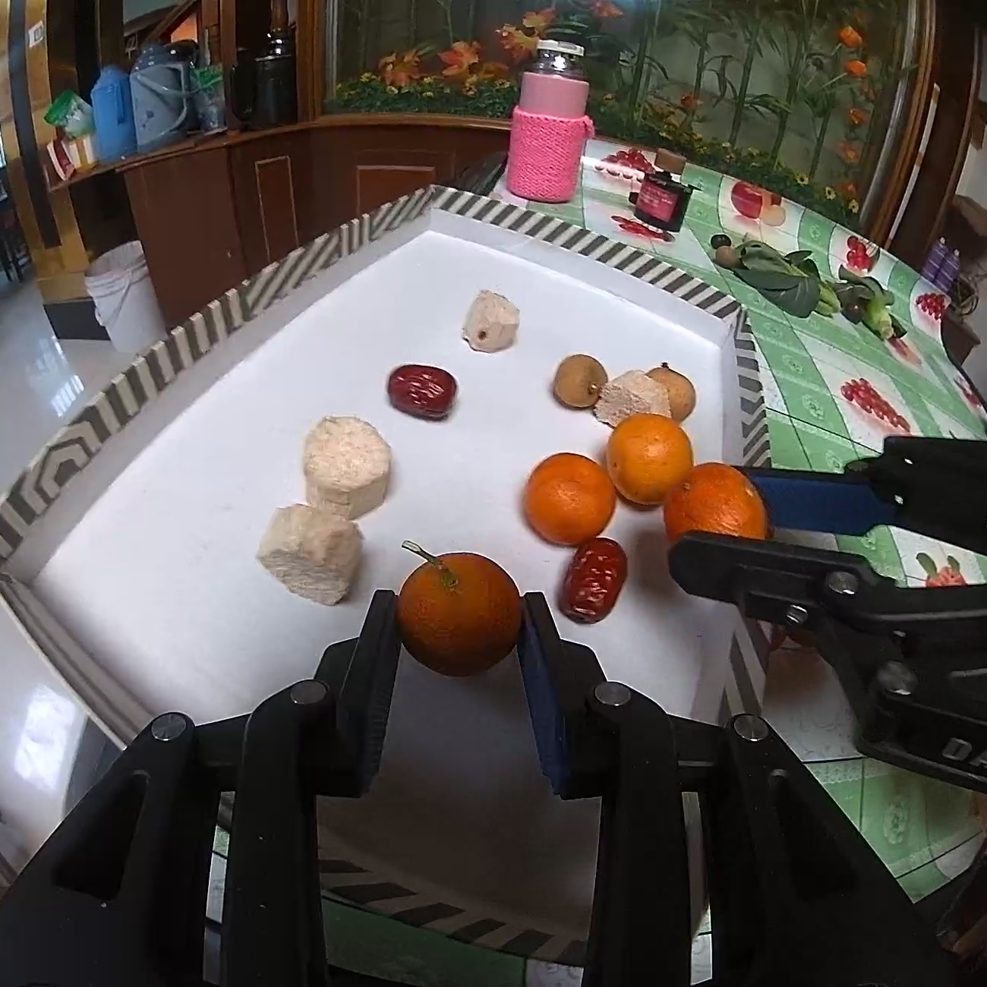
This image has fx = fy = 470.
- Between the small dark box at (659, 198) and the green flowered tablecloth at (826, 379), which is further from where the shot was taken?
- the small dark box
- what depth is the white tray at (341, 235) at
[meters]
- 0.209 meters
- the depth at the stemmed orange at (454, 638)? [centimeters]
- 10.1 centimeters
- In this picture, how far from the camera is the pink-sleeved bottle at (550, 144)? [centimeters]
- 36.4 centimeters
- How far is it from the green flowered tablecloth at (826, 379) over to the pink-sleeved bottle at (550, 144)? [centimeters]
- 33.7 centimeters
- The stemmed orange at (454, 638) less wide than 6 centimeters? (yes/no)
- yes
